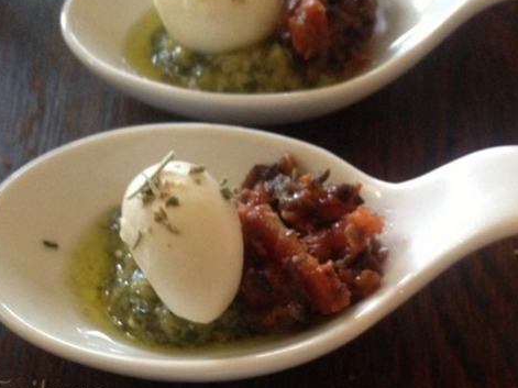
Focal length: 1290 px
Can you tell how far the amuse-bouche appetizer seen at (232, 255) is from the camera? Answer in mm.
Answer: 233 mm
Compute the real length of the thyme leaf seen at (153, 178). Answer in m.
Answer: 0.012 m
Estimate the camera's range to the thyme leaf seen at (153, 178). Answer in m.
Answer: 0.235 m
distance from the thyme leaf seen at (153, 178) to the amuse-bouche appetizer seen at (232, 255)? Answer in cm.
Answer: 2.0 cm
